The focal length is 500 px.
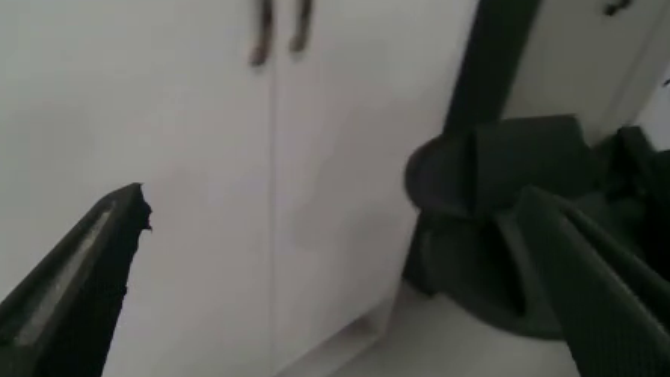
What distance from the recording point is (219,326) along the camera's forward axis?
16.75 inches

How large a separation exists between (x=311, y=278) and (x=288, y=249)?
6.9 cm

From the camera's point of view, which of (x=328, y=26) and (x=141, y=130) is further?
(x=328, y=26)

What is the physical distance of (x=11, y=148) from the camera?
0.221 m

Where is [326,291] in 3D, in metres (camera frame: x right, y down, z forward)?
(-0.011, 0.114, 0.536)

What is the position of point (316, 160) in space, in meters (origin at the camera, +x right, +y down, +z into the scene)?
(-0.017, -0.023, 0.403)

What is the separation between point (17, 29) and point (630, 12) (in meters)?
0.963

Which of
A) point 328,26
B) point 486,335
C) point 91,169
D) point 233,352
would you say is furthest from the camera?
point 486,335

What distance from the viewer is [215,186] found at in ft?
1.101

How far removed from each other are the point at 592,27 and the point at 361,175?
22.20 inches

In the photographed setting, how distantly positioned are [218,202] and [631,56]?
0.993 m

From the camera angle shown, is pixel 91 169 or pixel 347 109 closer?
pixel 91 169

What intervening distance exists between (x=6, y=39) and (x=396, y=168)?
1.189 ft

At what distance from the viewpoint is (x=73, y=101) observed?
0.234m

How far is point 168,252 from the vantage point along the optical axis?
1.093 ft

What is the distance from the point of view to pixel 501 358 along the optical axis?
0.859 meters

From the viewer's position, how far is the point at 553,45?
73.1 centimetres

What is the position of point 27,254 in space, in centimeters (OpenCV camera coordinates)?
(-16.9, 3.6, 25.3)

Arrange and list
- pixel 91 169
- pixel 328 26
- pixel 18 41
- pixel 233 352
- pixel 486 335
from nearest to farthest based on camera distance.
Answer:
pixel 18 41 → pixel 91 169 → pixel 328 26 → pixel 233 352 → pixel 486 335

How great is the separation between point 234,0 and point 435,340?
72.8cm

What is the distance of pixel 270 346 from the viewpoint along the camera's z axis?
52.1 cm

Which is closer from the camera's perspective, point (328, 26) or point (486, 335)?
point (328, 26)

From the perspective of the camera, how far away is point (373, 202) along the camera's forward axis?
1.655ft
